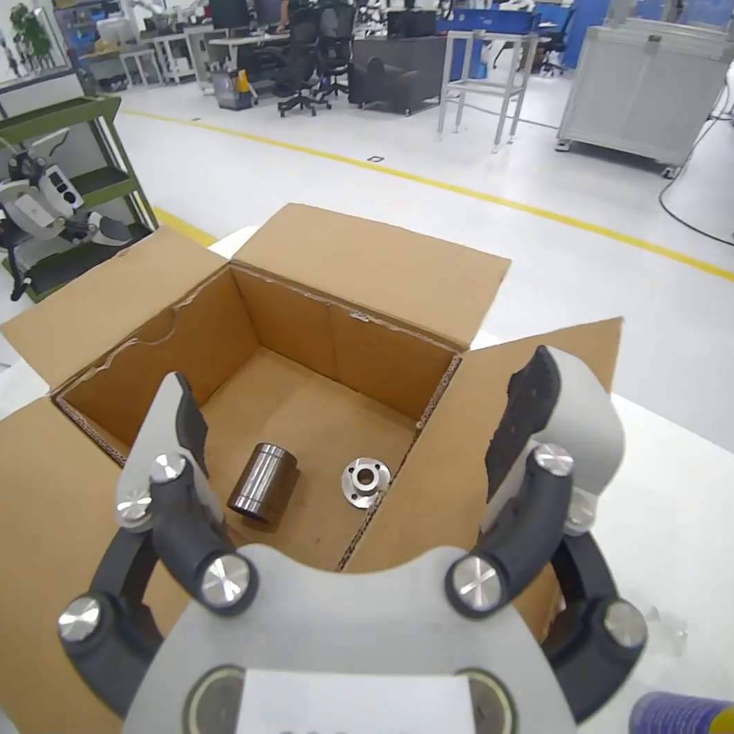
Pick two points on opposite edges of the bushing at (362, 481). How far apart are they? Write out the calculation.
Real size: about 5.7 cm
Edge pixels: (348, 502), (378, 460)
Size in pixels = sqrt((378 - 348)^2 + (502 - 460)^2) = 52 px
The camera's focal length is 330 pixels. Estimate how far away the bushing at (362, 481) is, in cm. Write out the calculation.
Distance from the camera = focal length * real size / size in pixels = 330 * 5.7 / 52 = 36.2 cm
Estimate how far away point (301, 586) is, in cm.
5.7
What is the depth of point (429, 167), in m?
2.85
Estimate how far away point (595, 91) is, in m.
2.62
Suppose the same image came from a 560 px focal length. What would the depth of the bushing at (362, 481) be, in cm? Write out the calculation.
Distance from the camera = focal length * real size / size in pixels = 560 * 5.7 / 52 = 61.4 cm
